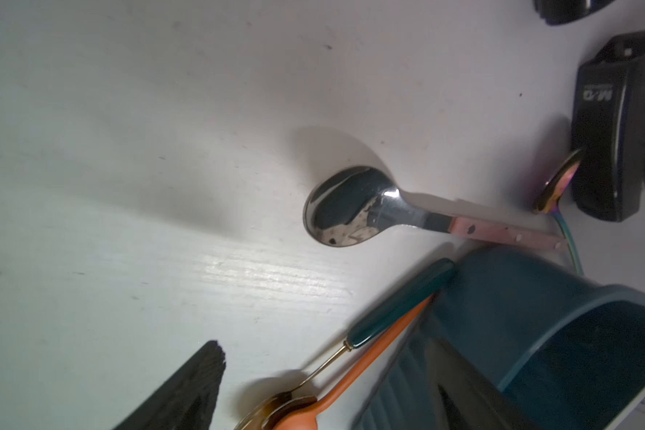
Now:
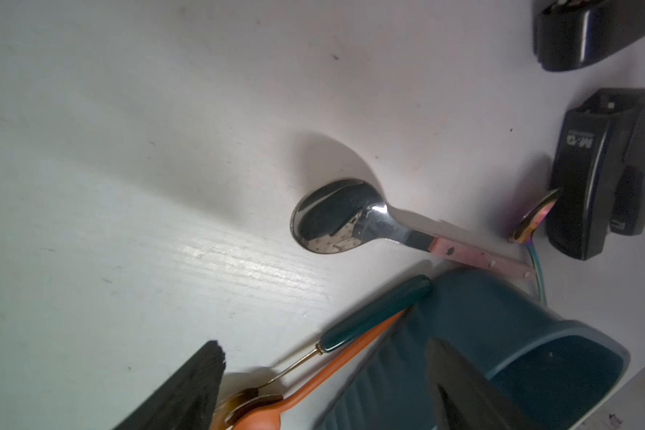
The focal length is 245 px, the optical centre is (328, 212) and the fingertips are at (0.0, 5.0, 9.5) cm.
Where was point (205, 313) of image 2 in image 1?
[230, 321]
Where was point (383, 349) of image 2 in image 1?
[413, 339]
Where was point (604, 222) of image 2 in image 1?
[638, 178]
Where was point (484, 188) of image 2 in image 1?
[499, 160]
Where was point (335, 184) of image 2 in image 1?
[343, 173]
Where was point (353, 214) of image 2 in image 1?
[365, 202]
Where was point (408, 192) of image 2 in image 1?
[419, 174]
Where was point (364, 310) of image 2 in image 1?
[389, 301]
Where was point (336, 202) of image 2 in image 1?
[347, 190]
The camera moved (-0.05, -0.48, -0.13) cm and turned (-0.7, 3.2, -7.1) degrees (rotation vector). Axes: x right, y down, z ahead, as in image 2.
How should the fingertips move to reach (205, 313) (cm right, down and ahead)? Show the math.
Same point in image 1: (230, 321)
Lens distortion: small
Without the rotation = (230, 321) rotated by (0.7, -3.2, 7.1) degrees = (201, 306)
Shift in y = 306 − 313 = -7 px, too small to triangulate
Depth ≈ 14.0 cm
Right of the camera ≈ -7.1 cm
Down from the camera ≈ 5.4 cm
From the fingertips = (right, down, depth) − fingertips = (-7.1, 5.4, 14.0) − (0.0, 5.0, 9.5) = (-7.1, 0.4, 4.5) cm
Is that point where the fingertips would close? no
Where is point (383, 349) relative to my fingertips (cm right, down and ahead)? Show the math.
Same point in image 1: (413, 339)
Lens distortion: small
Without the rotation = (413, 339) rotated by (0.7, -3.2, 7.1) degrees = (382, 342)
Shift in y = 342 − 349 = -7 px, too small to triangulate
Depth ≈ 18.3 cm
Right of the camera ≈ 4.1 cm
Down from the camera ≈ 9.6 cm
From the fingertips = (right, down, depth) − fingertips = (4.1, 9.6, 18.3) − (0.0, 5.0, 9.5) = (4.1, 4.6, 8.8) cm
Is that point where the fingertips would close? no
